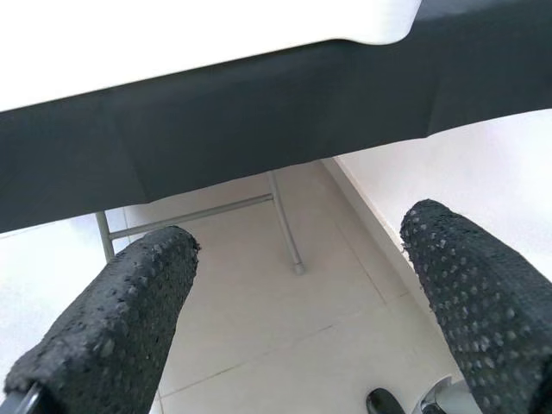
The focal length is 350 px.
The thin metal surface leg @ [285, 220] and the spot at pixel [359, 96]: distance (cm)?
64.8 cm
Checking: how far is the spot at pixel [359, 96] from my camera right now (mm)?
326 mm
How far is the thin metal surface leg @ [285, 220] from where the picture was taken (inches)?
37.5 in
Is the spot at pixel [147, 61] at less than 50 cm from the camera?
yep
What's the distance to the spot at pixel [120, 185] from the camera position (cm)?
35.3 cm
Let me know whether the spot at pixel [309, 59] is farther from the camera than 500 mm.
nope
